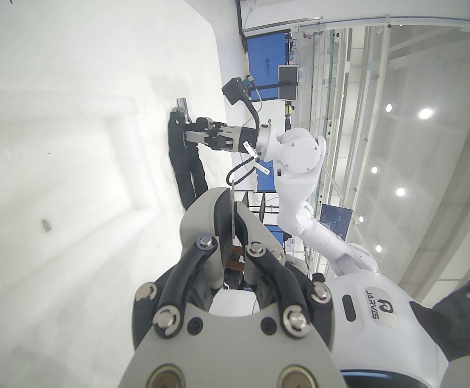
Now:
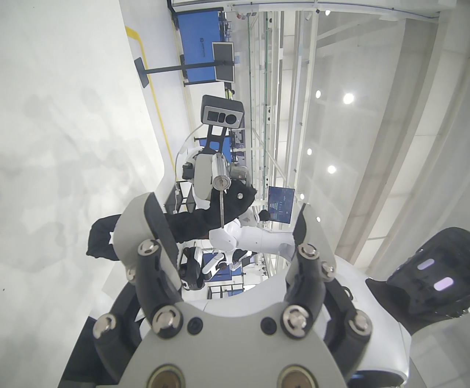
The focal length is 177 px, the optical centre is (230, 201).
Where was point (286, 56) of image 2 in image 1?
[353, 69]
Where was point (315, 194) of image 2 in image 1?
[378, 218]
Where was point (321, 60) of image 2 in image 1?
[394, 72]
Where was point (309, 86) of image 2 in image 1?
[378, 100]
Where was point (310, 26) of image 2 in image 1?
[381, 38]
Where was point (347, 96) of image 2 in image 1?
[424, 111]
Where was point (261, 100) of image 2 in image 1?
[322, 114]
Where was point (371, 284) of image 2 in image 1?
[415, 307]
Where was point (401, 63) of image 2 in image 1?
out of view
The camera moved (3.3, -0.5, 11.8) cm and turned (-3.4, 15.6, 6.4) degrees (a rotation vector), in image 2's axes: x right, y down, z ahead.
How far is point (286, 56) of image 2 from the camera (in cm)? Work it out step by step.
Match in image 1: (353, 69)
Lens distortion: too large to triangulate
Estimated depth ~ 420.2 cm
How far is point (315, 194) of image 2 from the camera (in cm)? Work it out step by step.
Match in image 1: (378, 218)
Lens distortion: too large to triangulate
Estimated depth ~ 475.5 cm
